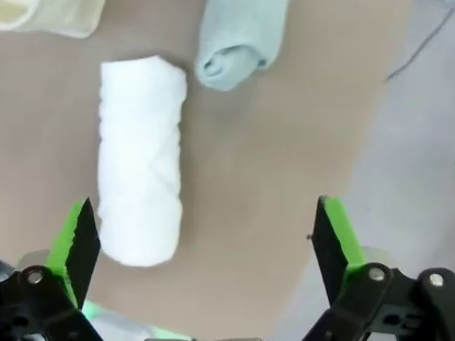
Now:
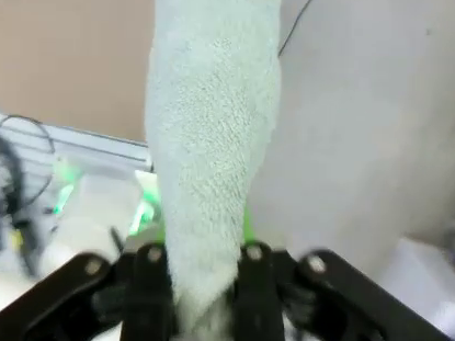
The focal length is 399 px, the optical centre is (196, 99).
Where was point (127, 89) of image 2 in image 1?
[168, 285]
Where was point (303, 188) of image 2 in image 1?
[305, 302]
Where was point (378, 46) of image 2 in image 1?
[406, 174]
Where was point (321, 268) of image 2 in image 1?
on the gripper
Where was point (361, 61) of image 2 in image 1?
[386, 188]
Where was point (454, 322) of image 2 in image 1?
out of view
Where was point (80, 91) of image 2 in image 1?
[114, 276]
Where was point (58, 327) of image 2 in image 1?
on the gripper
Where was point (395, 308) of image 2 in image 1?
on the gripper
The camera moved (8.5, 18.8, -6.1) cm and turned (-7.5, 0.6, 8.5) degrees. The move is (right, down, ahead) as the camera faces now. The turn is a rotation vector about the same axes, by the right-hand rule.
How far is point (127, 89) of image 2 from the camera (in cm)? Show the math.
In image 1: (168, 285)
Lens distortion: too large to triangulate
Estimated depth ~ 54.8 cm
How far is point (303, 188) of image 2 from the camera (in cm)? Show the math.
In image 1: (305, 302)
Lens distortion: too large to triangulate
Estimated depth ~ 157.6 cm
